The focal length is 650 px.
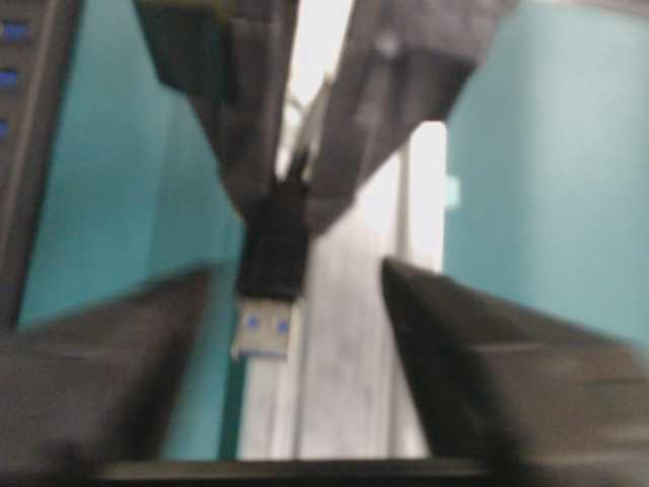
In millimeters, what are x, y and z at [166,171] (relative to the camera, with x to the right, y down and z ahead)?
(-55, -26, 255)

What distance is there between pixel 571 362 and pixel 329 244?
14.9cm

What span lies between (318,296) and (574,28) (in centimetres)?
16.1

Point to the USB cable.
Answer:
[272,266]

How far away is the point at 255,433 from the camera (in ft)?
0.691

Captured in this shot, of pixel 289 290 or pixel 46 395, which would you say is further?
pixel 289 290

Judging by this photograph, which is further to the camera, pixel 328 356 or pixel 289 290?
pixel 328 356

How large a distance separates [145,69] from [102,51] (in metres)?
0.020

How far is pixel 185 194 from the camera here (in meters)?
0.252

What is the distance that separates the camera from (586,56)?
0.885 ft

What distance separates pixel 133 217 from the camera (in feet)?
0.818

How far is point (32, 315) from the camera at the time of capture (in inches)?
9.31

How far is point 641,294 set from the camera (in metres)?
0.237

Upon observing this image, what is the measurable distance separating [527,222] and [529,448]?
0.191 meters

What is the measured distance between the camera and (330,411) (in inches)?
8.42

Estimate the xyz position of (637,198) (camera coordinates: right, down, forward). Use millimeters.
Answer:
(127, -16, 251)

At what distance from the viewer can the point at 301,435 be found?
0.693 ft
